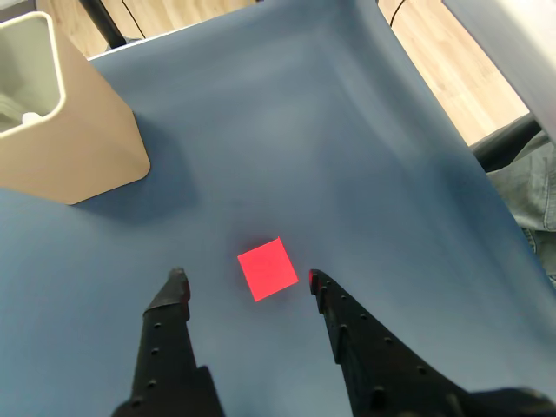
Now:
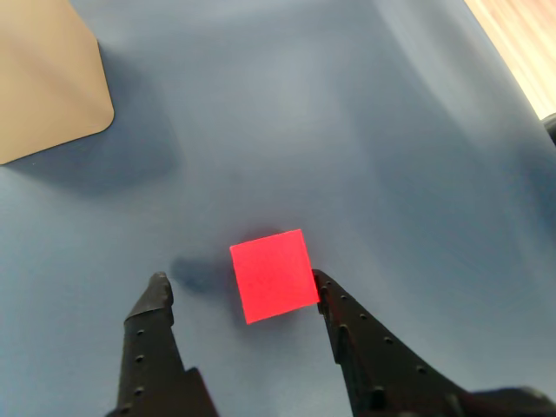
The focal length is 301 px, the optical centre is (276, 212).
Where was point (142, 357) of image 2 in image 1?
on the gripper
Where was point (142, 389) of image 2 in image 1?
on the gripper
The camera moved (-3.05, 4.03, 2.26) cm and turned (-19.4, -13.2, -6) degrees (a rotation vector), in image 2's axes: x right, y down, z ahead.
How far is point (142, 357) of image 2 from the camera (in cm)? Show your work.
Match in image 1: it moves with the camera, so can't triangulate
Depth ~ 8.7 cm
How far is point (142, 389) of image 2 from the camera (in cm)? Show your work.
Match in image 1: it moves with the camera, so can't triangulate
Depth ~ 7.5 cm
